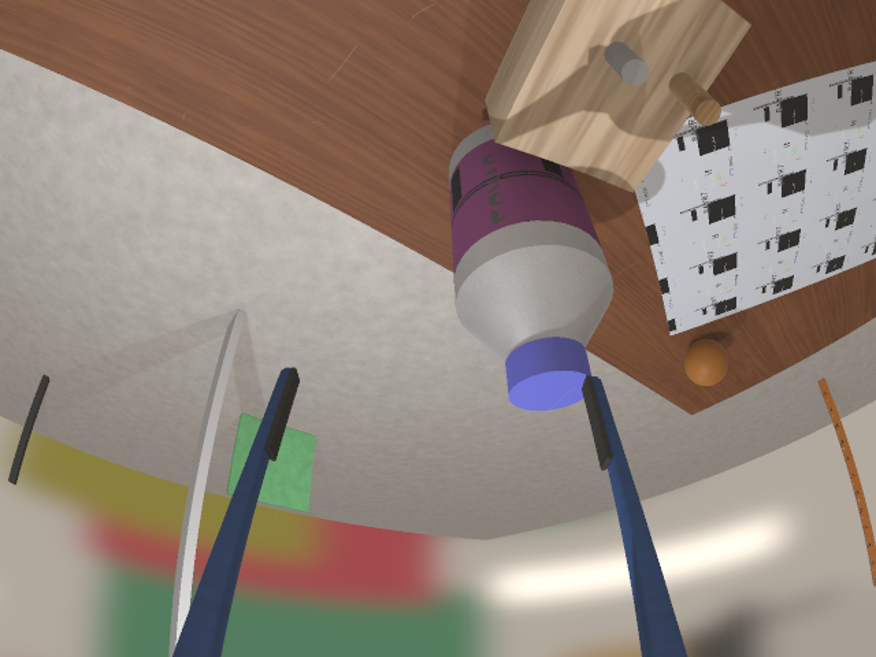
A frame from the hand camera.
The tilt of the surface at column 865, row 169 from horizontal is 0 degrees.
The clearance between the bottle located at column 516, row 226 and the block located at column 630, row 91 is 0.4 centimeters.
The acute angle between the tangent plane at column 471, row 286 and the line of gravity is 35 degrees.
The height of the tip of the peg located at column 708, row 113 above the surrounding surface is 2.4 centimeters.
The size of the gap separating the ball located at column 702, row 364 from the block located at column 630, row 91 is 22.4 centimeters.
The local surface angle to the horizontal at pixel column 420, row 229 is 0 degrees.
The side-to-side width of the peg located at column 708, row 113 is 1.1 centimeters.
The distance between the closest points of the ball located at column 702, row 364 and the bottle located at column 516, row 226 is 21.3 centimeters.
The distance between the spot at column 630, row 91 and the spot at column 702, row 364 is 27.7 centimeters.
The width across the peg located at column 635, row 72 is 1.0 centimeters.
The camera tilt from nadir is 54 degrees.
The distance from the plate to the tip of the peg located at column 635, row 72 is 1.8 centimeters.
